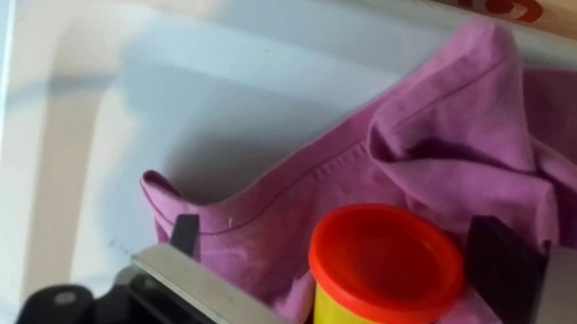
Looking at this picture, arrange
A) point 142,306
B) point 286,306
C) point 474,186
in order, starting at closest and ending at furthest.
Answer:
point 142,306 < point 474,186 < point 286,306

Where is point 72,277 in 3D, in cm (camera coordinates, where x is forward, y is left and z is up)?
(23.1, 10.4, -5.6)

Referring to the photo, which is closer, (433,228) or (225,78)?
(433,228)

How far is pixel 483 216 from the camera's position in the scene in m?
0.162

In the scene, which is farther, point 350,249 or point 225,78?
point 225,78

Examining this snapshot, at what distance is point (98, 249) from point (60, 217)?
0.074 ft

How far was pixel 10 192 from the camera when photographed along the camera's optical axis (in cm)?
21.4

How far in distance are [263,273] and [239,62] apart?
84 millimetres

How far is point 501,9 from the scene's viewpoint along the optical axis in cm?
29.6

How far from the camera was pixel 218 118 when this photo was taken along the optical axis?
205 millimetres

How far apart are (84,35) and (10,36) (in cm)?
3.1

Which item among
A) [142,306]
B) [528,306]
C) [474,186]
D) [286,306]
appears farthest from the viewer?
[286,306]

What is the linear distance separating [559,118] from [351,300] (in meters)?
0.093

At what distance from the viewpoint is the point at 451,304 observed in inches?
6.26

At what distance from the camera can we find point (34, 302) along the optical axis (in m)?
0.095

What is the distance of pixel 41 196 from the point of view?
0.215 meters

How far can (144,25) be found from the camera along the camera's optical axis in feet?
0.626

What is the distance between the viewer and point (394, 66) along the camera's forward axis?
19.1cm

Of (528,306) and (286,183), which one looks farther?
(286,183)

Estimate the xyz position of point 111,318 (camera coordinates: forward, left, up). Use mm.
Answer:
(103, 38, -34)

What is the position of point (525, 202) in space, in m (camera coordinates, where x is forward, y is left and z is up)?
(0.154, -0.069, -0.012)

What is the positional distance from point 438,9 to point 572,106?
56mm

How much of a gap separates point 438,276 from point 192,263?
8.8 cm
